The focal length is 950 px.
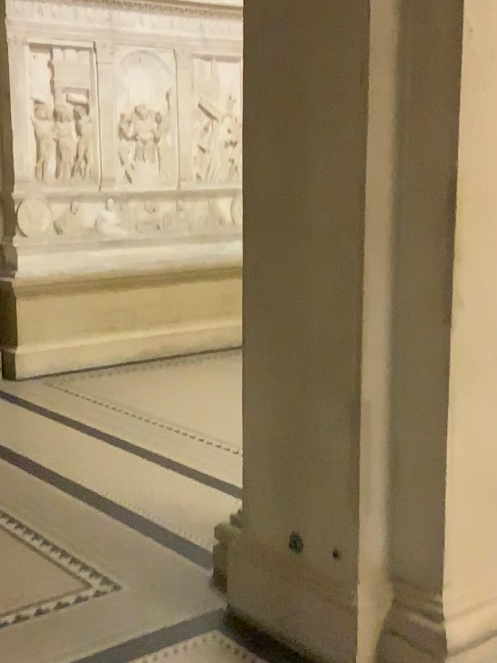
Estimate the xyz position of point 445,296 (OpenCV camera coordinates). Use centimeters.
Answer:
(57, -10, 281)

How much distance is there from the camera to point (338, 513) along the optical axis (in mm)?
2945

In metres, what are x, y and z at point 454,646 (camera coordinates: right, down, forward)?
(0.61, 0.94, 2.87)

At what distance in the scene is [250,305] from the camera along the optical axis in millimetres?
3156

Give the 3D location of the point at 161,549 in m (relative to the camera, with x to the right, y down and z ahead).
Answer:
(-0.35, 0.88, 3.81)

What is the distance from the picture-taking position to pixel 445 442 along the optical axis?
2.87 m

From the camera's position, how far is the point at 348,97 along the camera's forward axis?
2.72 meters

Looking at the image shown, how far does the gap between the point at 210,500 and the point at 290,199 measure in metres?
1.90

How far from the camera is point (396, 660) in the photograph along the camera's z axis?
2890 mm

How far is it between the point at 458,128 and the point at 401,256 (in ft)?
1.34

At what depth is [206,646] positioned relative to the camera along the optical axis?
3039mm

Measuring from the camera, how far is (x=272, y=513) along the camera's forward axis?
3178 mm

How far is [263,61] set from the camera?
2961 millimetres

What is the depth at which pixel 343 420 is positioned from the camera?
289cm
